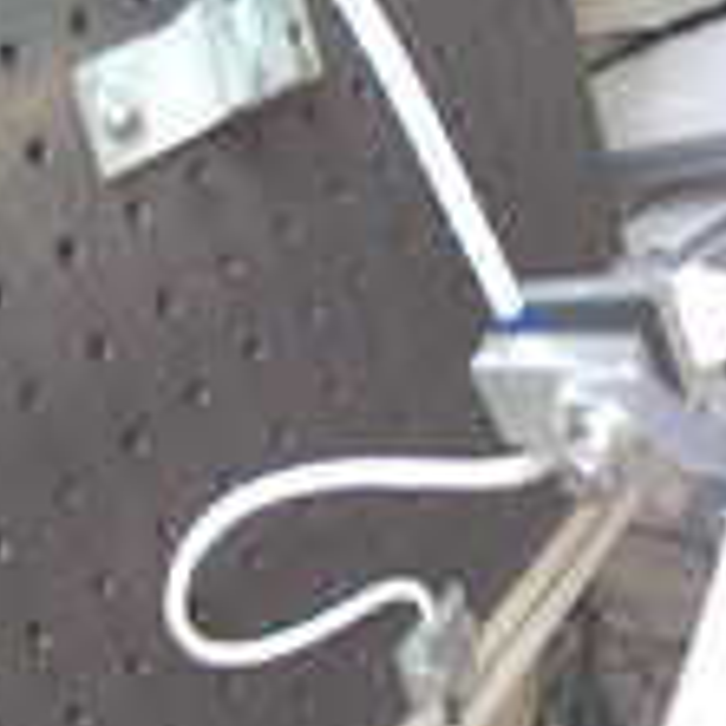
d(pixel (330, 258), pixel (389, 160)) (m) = 0.043
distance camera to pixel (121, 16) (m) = 0.208
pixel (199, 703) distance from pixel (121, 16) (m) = 0.181
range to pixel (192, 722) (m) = 0.229
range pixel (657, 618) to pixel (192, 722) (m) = 1.486
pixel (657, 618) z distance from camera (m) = 1.465
